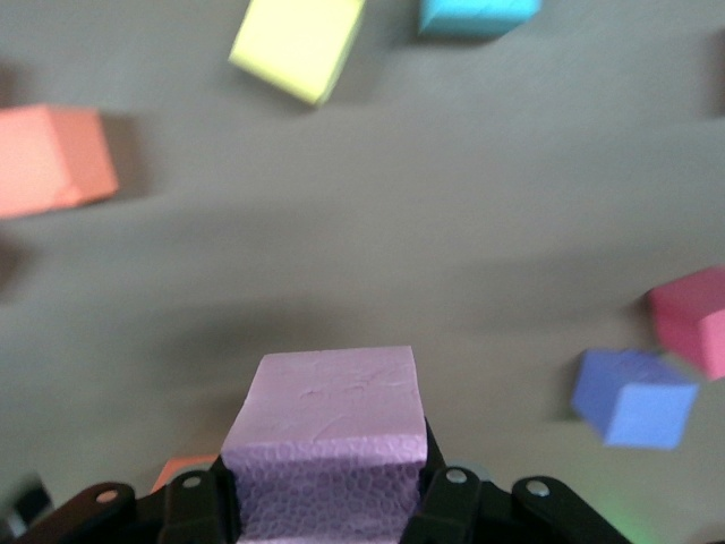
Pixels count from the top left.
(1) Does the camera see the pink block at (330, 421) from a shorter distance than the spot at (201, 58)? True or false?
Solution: true
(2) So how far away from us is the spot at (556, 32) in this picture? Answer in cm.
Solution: It's roughly 31.8 cm from the lens.
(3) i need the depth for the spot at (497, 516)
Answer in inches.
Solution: About 4.1 in from the camera.
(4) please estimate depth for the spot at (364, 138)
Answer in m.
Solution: It's roughly 0.338 m from the lens.
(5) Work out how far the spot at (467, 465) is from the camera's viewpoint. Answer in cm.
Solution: I'd estimate 43.6 cm.
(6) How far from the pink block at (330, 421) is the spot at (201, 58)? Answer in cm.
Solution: Around 29.7 cm.
